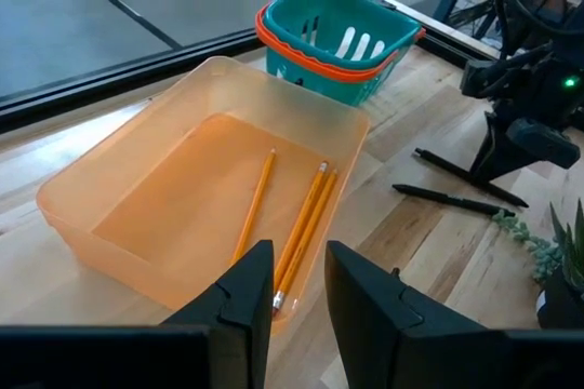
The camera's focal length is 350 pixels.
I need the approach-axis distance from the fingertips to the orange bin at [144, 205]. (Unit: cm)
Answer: 19.8 centimeters
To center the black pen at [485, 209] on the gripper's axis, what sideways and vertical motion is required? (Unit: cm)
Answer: 23.0 centimeters right, then 9.2 centimeters down
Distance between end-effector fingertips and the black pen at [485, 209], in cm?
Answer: 36.7 centimeters
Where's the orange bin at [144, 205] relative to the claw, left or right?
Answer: Left
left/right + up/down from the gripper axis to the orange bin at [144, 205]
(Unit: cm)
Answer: 12.7 centimeters left, then 6.0 centimeters down
